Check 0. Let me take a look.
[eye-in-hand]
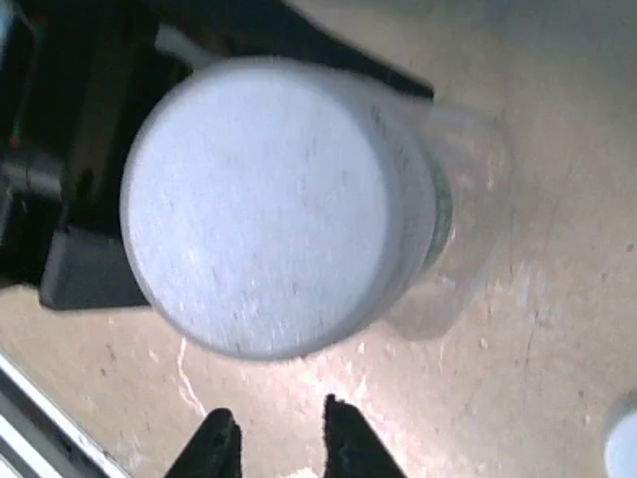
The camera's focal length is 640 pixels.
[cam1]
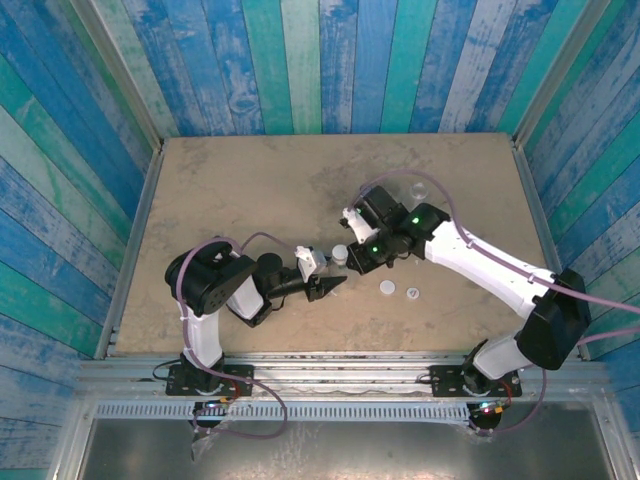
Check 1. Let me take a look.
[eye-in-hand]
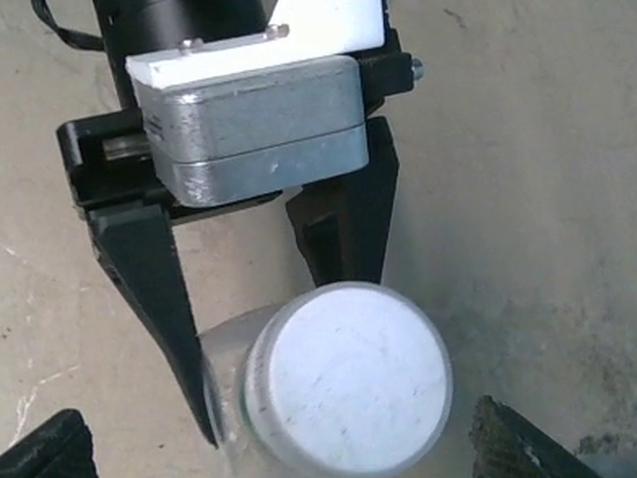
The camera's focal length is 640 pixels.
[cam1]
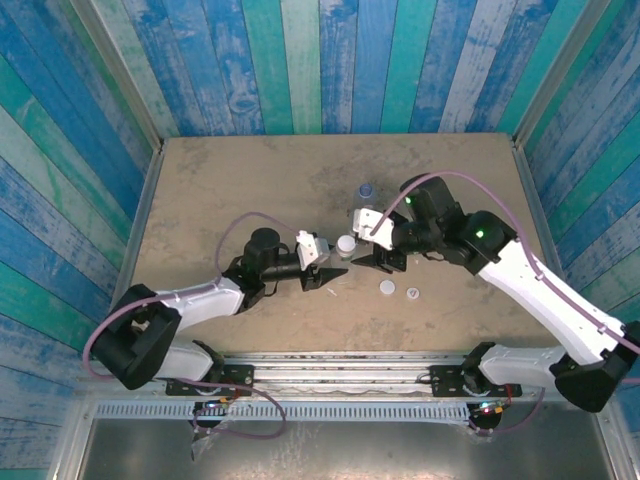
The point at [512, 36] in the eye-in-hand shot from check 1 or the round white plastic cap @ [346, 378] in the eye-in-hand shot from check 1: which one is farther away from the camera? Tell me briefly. The point at [512, 36] in the eye-in-hand shot from check 1 sits farther back.
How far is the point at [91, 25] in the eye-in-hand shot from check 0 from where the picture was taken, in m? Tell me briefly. Approximately 0.139 m.
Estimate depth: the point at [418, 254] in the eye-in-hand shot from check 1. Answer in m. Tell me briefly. Roughly 0.427 m from the viewpoint.
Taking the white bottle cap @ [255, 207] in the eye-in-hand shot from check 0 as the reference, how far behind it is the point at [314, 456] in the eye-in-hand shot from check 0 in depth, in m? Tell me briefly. By about 0.181 m.
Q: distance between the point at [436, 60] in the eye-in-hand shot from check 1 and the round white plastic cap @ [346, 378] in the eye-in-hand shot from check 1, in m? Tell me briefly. 0.412 m or so.
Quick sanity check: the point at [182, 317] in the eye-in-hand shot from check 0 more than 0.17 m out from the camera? no
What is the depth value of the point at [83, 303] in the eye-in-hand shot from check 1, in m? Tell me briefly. It's 0.359 m away.
